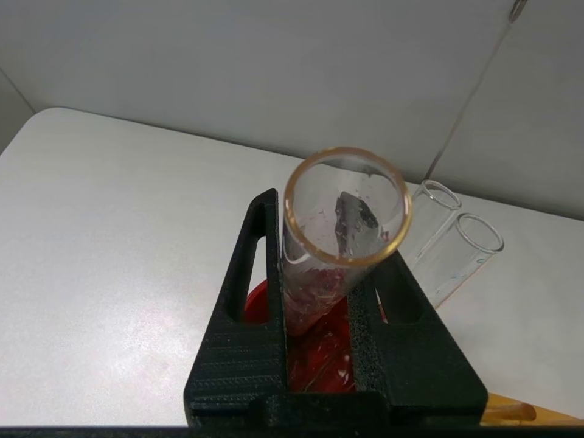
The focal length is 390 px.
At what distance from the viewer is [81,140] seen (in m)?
0.383

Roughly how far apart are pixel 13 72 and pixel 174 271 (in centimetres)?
26.0

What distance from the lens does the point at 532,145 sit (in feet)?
0.966

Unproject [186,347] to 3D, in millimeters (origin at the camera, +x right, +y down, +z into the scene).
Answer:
(-78, 94, 285)

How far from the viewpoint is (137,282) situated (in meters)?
0.310

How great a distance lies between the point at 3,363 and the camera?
0.275m

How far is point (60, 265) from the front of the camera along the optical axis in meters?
0.315

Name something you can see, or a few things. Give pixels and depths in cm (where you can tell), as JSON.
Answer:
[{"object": "cup", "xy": [316, 358], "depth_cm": 25.1}, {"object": "clear test tube", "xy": [343, 207]}]

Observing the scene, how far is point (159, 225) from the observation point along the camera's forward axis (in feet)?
1.106

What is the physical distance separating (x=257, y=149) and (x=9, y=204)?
0.763 ft

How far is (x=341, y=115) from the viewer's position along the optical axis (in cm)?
31.6

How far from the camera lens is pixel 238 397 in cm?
6.8

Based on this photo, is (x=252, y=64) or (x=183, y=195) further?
(x=183, y=195)

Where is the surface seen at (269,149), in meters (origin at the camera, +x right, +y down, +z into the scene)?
(-0.022, -0.068, 0.379)

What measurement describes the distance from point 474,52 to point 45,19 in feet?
1.029

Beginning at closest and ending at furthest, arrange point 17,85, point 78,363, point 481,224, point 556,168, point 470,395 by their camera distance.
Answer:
point 470,395
point 78,363
point 556,168
point 481,224
point 17,85

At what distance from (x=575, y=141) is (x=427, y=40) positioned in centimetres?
13.6

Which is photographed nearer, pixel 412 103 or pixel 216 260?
pixel 412 103
